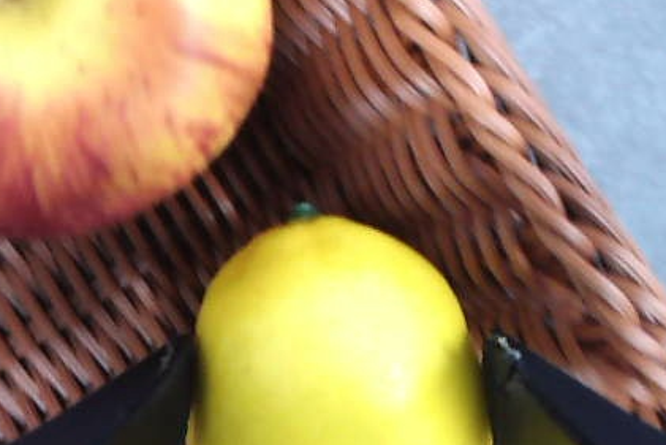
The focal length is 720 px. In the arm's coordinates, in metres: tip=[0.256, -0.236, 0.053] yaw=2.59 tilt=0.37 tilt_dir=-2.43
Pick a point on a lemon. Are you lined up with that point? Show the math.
Lemon: at (337, 407)
Going straight down, the gripper lands at: (340, 357)
Gap right in the image ≈ -0.003 m
Gap up in the image ≈ -0.002 m
Image right, in the arm's axes = (cos(yaw), sin(yaw)) = (cos(2.59), sin(2.59)) = (-0.852, 0.524)
Image up, in the arm's axes = (-sin(yaw), cos(yaw)) = (-0.524, -0.852)
Move = gap right · image right + gap up · image up = -0.003 · (-0.852, 0.524) + (-0.002) · (-0.524, -0.852) = (0.004, 0.000) m
Goal = tip + move = (0.256, -0.236) + (0.004, 0.000) = (0.260, -0.236) m
Length of the move = √(0.004² + 0.000²) = 0.004 m
Lined up (within 0.02 m)? 0.004 < 0.02, so yes
